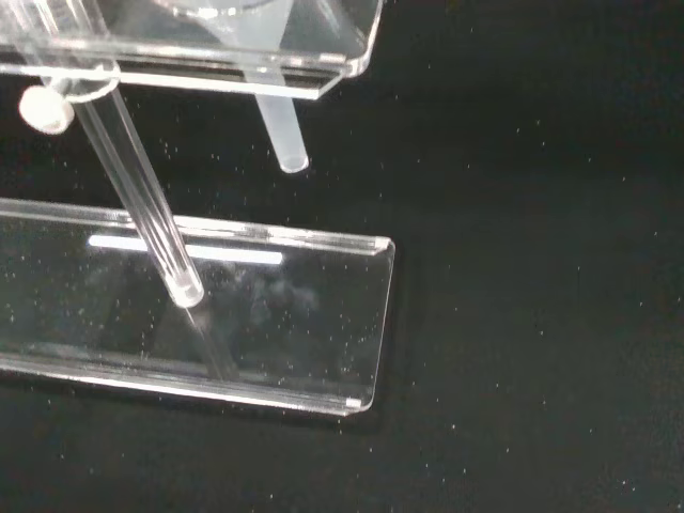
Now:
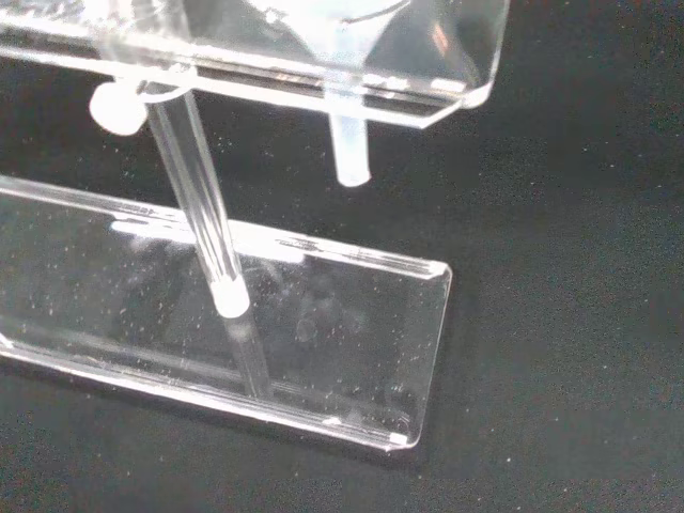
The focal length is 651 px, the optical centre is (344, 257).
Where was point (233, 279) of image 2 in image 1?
[184, 270]
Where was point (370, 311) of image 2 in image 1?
[319, 290]
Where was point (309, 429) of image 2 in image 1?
[268, 404]
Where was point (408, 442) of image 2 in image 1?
[363, 405]
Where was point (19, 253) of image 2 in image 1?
out of view
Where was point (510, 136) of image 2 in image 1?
[443, 116]
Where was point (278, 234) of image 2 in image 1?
[229, 225]
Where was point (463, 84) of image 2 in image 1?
[344, 55]
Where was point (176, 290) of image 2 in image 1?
[132, 286]
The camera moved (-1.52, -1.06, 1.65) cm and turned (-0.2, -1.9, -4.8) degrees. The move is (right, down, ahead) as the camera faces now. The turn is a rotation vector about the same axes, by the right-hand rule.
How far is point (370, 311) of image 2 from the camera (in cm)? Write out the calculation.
In image 1: (319, 290)
Lens distortion: small
With the camera's turn undone = (319, 290) rotated by (0.2, 1.9, 4.8) degrees = (338, 286)
Disparity in x = 338 - 370 = -32 px
Pixels from centre = 338 - 344 = -6 px
Depth = (focal length * move right - pixels from centre * move ahead) / disparity = (651 * (-1.52) - (-6) * 1.65) / (-32) = (-989.52 - (-9.9)) / (-32) = -979.62 / (-32) = 30.6 cm
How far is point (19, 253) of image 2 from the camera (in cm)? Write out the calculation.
In image 1: out of view, so can't triangulate
Depth: about 33.5 cm
